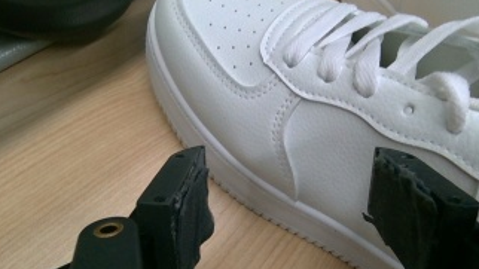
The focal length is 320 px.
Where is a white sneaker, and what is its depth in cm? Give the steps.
Pixel: (277, 94)
Edge pixels: (292, 231), (425, 30)
Apparent size = √((425 - 292)² + (231 - 30)²) = 241 px
Real size ≈ 10.7 cm
Distance from the camera = focal length · real size / apparent size = 320 · 10.7 / 241 = 14.2 cm
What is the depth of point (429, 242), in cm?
7.4
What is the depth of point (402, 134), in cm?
11.3
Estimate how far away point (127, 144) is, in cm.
17.3
